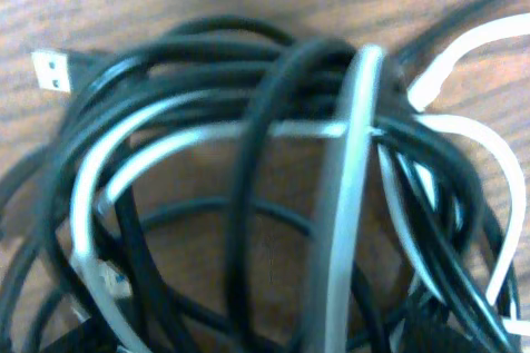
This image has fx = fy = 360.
In gripper terms, how much left/right and up/down until the tool tip points at the silver USB plug near <54, 71>? Report lengths in centimeters.
left by 7.3; up by 5.7
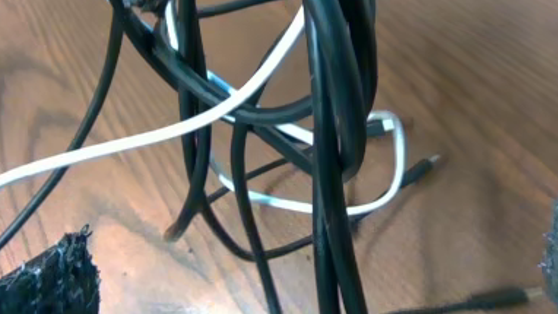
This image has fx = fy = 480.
In gripper terms, how much left/right and up/down until the tool tip points at the loose black plug near <482, 301>? Report lengths in centimeters.
right by 10.3; down by 15.1
